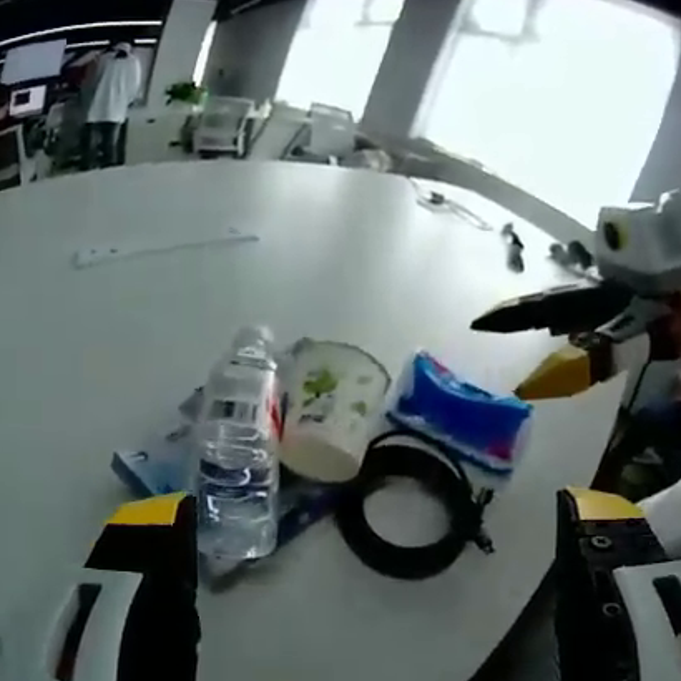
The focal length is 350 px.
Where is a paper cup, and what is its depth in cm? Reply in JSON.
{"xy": [331, 407], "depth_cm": 21.6}
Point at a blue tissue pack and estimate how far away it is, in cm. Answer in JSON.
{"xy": [462, 414], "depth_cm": 31.5}
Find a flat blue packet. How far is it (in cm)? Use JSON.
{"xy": [143, 465], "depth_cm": 18.4}
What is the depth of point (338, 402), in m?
0.22
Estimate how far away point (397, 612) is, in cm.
18.0
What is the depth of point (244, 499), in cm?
17.2
